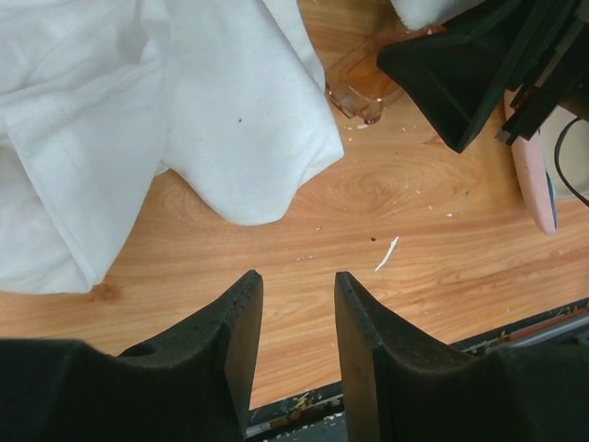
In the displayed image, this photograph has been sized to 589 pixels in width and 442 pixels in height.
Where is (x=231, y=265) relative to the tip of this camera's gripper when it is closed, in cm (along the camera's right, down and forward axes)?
(-4.3, 0.9, 11.4)

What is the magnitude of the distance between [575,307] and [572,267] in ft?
0.228

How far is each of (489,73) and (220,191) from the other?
0.490 ft

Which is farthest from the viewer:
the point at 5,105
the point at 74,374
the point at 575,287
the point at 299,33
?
the point at 575,287

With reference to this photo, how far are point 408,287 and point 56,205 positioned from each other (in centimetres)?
27.7

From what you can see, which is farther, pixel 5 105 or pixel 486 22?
pixel 486 22

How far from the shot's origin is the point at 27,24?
0.495ft

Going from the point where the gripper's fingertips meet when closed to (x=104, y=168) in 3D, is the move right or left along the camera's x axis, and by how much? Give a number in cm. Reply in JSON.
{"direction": "left", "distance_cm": 8.3}

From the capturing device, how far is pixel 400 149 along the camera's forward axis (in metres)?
0.304

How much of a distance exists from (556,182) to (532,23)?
281 mm

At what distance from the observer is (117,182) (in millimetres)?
179

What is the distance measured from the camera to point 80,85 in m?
0.153

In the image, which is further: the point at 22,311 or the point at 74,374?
the point at 22,311

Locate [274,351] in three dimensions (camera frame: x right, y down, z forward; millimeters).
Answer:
(-15, 98, 298)

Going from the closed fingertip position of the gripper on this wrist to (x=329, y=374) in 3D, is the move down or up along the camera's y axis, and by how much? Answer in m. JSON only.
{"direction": "down", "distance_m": 0.108}

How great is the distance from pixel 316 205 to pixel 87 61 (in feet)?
0.538

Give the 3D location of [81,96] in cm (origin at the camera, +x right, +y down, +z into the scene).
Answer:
(-8.0, -4.7, 14.9)

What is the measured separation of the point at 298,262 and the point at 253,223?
60mm

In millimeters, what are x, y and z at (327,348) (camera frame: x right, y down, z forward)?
(27, 104, 321)

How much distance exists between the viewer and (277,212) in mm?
243

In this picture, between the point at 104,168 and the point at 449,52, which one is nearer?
the point at 104,168

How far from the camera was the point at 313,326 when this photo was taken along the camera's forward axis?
0.309 meters

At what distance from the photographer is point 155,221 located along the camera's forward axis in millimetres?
233

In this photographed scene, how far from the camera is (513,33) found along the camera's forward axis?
16.9 centimetres

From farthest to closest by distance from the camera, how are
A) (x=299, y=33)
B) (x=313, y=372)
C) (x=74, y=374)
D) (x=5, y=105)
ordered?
(x=313, y=372) → (x=299, y=33) → (x=5, y=105) → (x=74, y=374)

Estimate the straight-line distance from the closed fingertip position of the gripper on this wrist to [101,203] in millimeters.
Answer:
96

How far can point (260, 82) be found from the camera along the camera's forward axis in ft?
0.659
